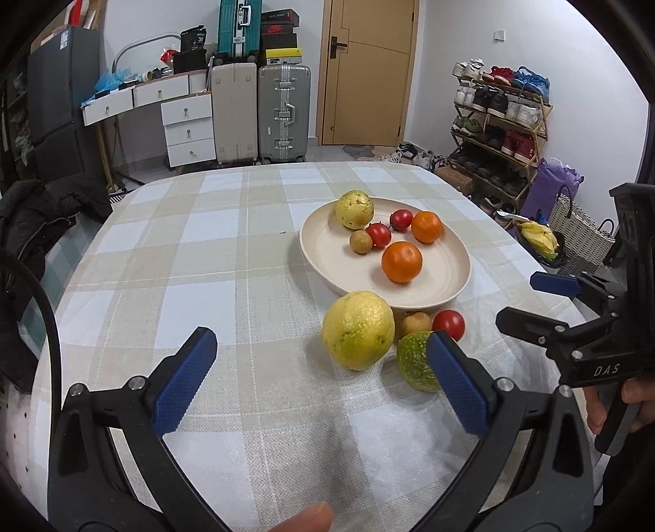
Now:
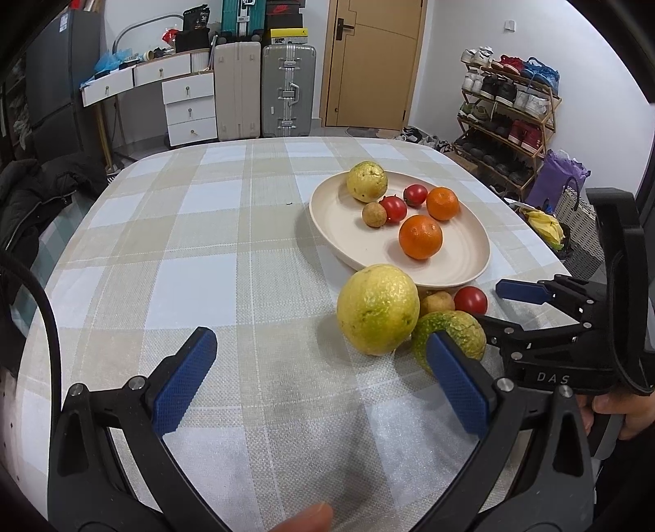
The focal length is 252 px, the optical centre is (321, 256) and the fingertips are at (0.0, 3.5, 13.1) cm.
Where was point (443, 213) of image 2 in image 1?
[427, 236]
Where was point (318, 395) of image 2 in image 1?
[306, 404]
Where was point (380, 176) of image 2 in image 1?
[366, 205]
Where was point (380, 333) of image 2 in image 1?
[357, 351]
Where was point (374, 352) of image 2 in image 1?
[355, 367]
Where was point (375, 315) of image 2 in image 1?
[353, 336]
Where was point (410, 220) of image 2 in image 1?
[392, 246]
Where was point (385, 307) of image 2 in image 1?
[360, 329]
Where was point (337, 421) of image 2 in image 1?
[323, 427]
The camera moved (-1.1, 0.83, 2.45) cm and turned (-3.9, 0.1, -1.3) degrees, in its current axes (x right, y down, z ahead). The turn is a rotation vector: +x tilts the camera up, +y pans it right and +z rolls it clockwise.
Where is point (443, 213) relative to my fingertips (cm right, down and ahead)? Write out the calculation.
Same point in image 1: (427, 236)
Lens distortion: too large to triangulate
Depth: about 27.0 cm
Right of the camera: about 14.5 cm
Down from the camera: about -5.0 cm
From the fingertips = (right, down, depth) - fingertips = (14.5, -5.0, 27.0) - (0.0, 3.5, 13.1) = (14.5, -8.5, 13.9) cm
Between the fingers? no
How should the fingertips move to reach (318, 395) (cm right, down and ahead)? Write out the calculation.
Same point in image 1: (306, 404)
Lens distortion: too large to triangulate
Depth: about 13.9 cm
Right of the camera: about -0.2 cm
Down from the camera: about 8.6 cm
From the fingertips = (right, down, depth) - fingertips = (-0.2, 8.6, 13.9) - (0.0, 3.5, 13.1) = (-0.2, 5.1, 0.8) cm
Between the fingers? no
